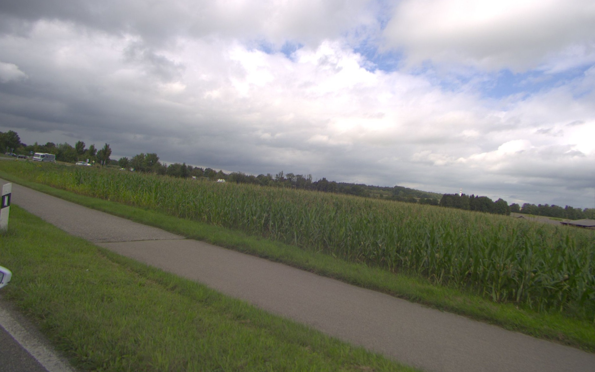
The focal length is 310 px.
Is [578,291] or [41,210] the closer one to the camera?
[578,291]

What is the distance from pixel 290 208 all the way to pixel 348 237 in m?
3.98

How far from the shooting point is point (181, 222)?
1120cm

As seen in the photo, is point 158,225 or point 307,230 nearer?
point 307,230

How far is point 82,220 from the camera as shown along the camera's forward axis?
34.3ft

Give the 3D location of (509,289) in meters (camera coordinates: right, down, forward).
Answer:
(5.09, 2.21, 7.41)

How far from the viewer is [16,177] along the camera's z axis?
24.7 m

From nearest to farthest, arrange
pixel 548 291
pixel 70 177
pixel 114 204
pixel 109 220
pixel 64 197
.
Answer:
pixel 548 291 → pixel 109 220 → pixel 114 204 → pixel 64 197 → pixel 70 177

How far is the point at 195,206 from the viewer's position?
1265 centimetres

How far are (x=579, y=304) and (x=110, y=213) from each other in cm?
1563

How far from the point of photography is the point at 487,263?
7.26m

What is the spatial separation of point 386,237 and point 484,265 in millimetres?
3411

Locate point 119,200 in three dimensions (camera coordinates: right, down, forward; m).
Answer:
(-9.33, 0.32, 15.93)

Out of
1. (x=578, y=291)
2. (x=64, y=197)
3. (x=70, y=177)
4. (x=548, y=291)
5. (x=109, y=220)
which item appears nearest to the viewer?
(x=548, y=291)

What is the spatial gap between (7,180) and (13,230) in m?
22.4

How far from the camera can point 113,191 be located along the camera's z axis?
53.1 feet

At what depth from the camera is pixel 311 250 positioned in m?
8.97

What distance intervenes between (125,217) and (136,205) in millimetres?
2709

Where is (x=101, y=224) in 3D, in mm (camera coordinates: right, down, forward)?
(-6575, 957, 10171)

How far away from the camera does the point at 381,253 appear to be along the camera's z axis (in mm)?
8560

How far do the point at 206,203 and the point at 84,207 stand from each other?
5.41 meters

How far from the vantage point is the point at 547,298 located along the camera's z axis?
21.9 feet

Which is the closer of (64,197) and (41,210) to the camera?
(41,210)
